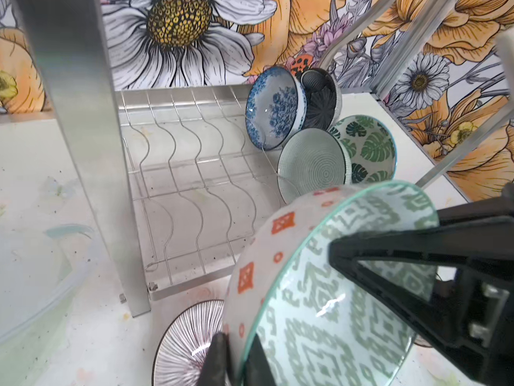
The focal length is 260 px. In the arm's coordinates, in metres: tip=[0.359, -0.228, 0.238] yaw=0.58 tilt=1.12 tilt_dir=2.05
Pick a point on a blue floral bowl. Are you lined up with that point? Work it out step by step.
Blue floral bowl: at (277, 103)
Where the gripper would land if lowered straight down: (234, 351)
Gap right in the picture ≈ 0.108 m
Gap up in the picture ≈ 0.379 m
Picture right, in the arm's axes = (cos(yaw), sin(yaw)) = (cos(0.58), sin(0.58)) = (0.836, 0.548)
Picture up, in the arm's axes = (-sin(yaw), cos(yaw)) = (-0.548, 0.836)
Move = gap right × picture right + gap up × picture up = 0.108 × (0.836, 0.548) + 0.379 × (-0.548, 0.836) = (-0.117, 0.376) m
Goal = tip + move = (0.359, -0.228) + (-0.117, 0.376) = (0.242, 0.148) m
Distance to move = √((-0.117)² + 0.376²) = 0.394 m
Lined up (within 0.02 m)? 0.394 ≥ 0.02, so no
